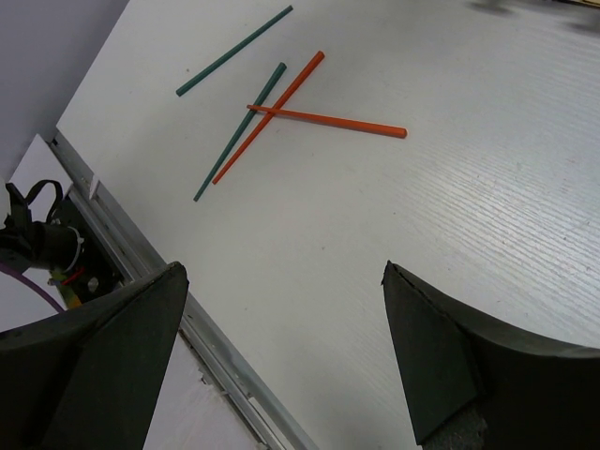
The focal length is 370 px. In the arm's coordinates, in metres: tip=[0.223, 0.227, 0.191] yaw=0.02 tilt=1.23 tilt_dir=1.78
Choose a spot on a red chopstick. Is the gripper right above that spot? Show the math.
Red chopstick: at (317, 58)
Where the gripper would land: (396, 307)
Error right in the picture ≈ -0.063 m
Error up in the picture ≈ 0.263 m
Picture right, in the arm's axes = (cos(yaw), sin(yaw)) = (cos(0.02), sin(0.02)) = (1.000, 0.020)
Picture up, in the arm's axes = (-sin(yaw), cos(yaw)) = (-0.020, 1.000)
Move = error right · picture right + error up · picture up = -0.063 · (1.000, 0.020) + 0.263 · (-0.020, 1.000) = (-0.068, 0.262) m
New position = tip + move = (0.223, 0.227) + (-0.068, 0.262) = (0.155, 0.489) m
Distance to move = √((-0.068)² + 0.262²) = 0.271 m
Lined up (within 0.02 m)? 0.271 ≥ 0.02, so no
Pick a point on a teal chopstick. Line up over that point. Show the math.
Teal chopstick: at (192, 82)
Where the gripper would land: (396, 307)
Error right in the picture ≈ -0.247 m
Error up in the picture ≈ 0.303 m
Picture right, in the arm's axes = (cos(yaw), sin(yaw)) = (cos(0.02), sin(0.02)) = (1.000, 0.020)
Picture up, in the arm's axes = (-sin(yaw), cos(yaw)) = (-0.020, 1.000)
Move = error right · picture right + error up · picture up = -0.247 · (1.000, 0.020) + 0.303 · (-0.020, 1.000) = (-0.253, 0.298) m
New position = tip + move = (0.223, 0.227) + (-0.253, 0.298) = (-0.030, 0.525) m
Distance to move = √((-0.253)² + 0.298²) = 0.391 m
Lined up already (within 0.02 m)? 0.391 ≥ 0.02, so no
